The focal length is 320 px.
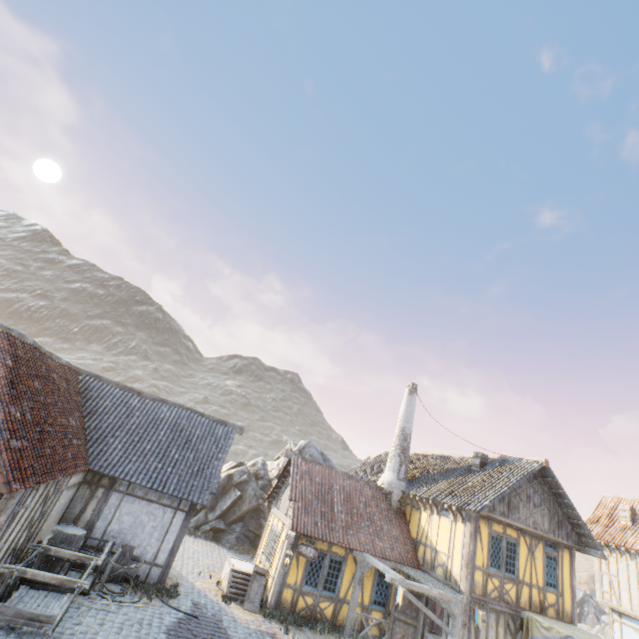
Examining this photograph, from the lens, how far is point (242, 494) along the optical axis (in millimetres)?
21359

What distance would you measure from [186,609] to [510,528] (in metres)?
13.1

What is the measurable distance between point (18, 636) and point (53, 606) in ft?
4.11

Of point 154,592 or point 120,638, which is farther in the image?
point 154,592

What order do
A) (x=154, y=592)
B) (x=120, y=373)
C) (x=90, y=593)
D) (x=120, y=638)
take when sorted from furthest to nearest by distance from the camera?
(x=120, y=373), (x=154, y=592), (x=90, y=593), (x=120, y=638)

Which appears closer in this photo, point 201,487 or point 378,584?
point 201,487

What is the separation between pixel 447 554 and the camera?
13.6 meters

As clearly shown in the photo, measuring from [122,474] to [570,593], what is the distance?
62.8 ft

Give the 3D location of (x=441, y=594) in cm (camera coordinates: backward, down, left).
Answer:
(-1195, 1029, -458)

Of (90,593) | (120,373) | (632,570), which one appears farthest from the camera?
(120,373)

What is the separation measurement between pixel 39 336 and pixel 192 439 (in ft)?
275

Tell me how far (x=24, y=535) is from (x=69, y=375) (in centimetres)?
577

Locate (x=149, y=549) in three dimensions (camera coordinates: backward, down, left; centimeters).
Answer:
(-1164, 838, 620)

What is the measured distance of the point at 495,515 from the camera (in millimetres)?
13445

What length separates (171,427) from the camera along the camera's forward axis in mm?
13781

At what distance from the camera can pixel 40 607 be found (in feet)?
26.7

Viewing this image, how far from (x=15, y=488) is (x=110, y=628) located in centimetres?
516

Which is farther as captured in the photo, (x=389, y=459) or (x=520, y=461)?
(x=389, y=459)

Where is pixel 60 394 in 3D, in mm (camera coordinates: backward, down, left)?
(-10852, 2560, 8800)

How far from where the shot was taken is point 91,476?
11.8 meters

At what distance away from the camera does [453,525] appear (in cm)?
1401

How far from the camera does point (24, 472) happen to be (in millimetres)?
7000

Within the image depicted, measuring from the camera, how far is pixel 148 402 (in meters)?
14.3
